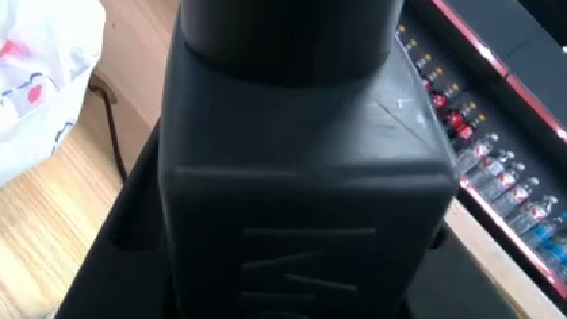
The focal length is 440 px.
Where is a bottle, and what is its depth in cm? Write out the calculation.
Location: (536, 210)
Opposite edges: (514, 231), (548, 196)
Size in the image = sqrt((548 - 514)^2 + (231 - 196)^2) = 49 px
Actual size: about 21.4 cm
Distance from the camera = focal length * actual size / size in the image = 440 * 21.4 / 49 = 192.2 cm
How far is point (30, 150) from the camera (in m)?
0.216
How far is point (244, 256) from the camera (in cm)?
6.1
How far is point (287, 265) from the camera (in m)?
0.062
